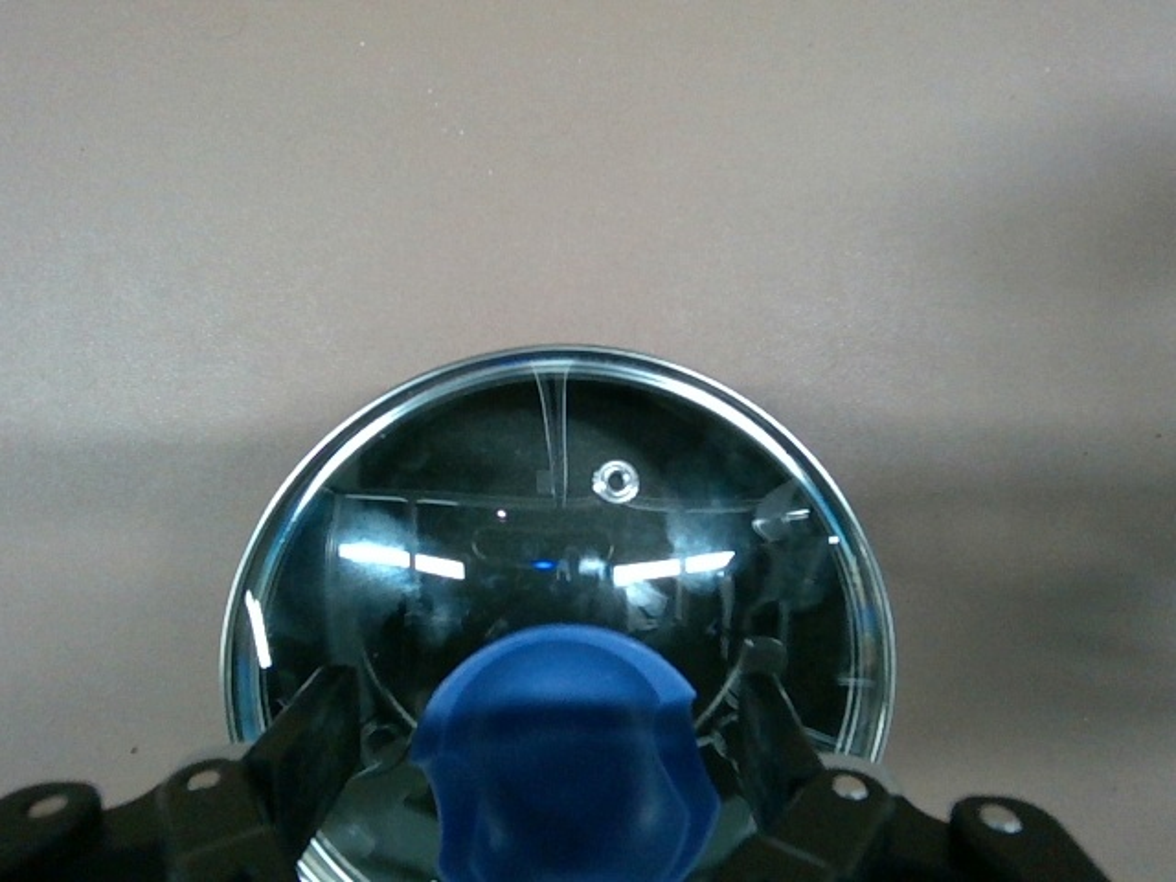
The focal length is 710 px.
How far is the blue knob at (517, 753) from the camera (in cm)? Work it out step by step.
Real size ≈ 5.3 cm
Edge pixels: (412, 753), (699, 753)
Apparent size = 699 - 412 = 287 px
Depth = focal length * real size / apparent size = 710 * 5.3 / 287 = 13.1 cm
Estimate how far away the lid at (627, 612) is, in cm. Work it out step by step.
Real size ≈ 16.4 cm
Edge pixels: (228, 615), (887, 611)
Apparent size = sqrt((887 - 228)^2 + (615 - 611)^2) = 659 px
Depth = focal length * real size / apparent size = 710 * 16.4 / 659 = 17.7 cm
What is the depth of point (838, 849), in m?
0.092
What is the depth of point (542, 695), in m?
0.132
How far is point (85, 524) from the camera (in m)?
0.257
